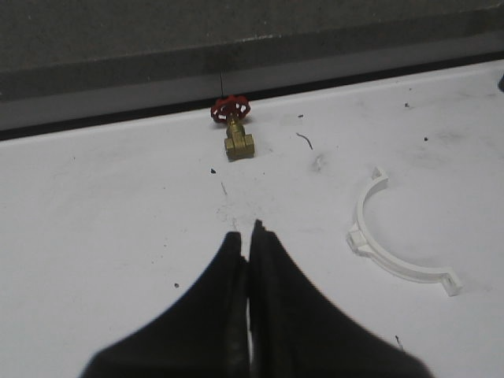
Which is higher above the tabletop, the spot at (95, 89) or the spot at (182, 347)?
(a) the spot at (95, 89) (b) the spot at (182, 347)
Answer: b
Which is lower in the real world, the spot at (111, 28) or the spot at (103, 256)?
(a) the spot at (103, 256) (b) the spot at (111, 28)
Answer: a
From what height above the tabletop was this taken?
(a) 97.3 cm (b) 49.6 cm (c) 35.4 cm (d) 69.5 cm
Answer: c
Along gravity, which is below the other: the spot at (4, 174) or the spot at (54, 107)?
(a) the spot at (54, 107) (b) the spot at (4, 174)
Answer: b
